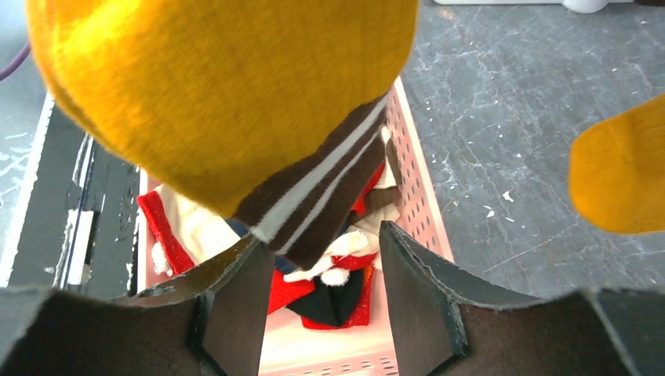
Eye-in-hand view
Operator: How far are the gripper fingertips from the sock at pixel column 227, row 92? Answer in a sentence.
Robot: The gap between the jaw tips and the sock at pixel column 227, row 92 is about 8.9 centimetres.
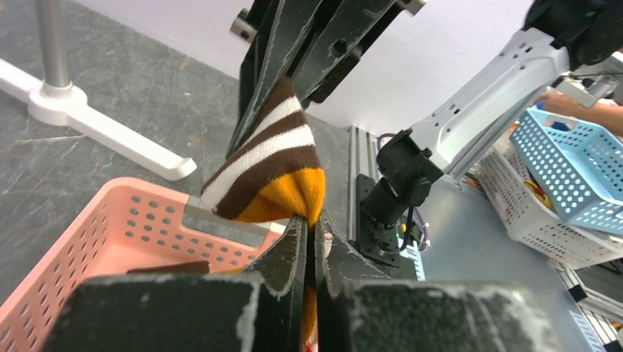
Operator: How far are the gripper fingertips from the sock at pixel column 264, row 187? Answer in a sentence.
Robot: The gap between the jaw tips and the sock at pixel column 264, row 187 is about 3.0 centimetres.
